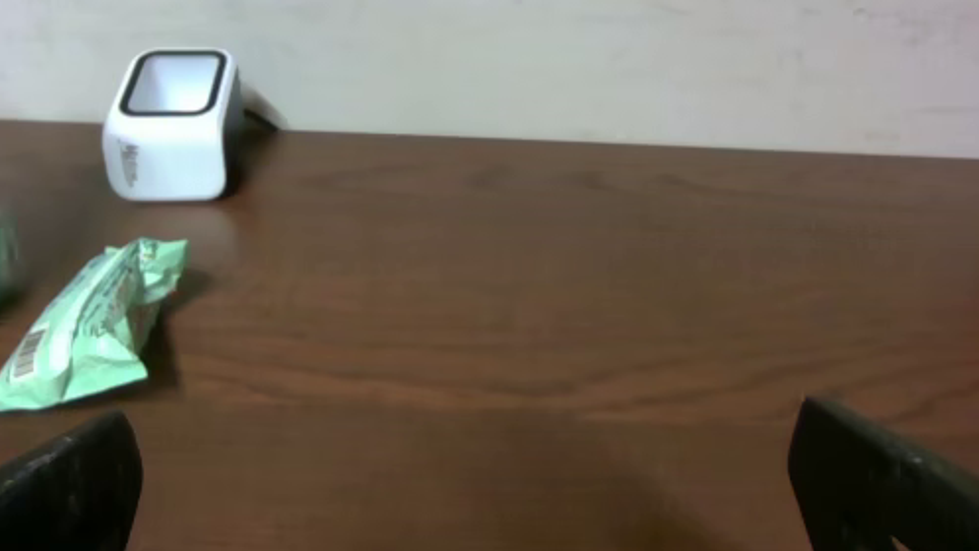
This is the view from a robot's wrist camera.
| the green packet lateral displacement (m) | 0.178 to the left |
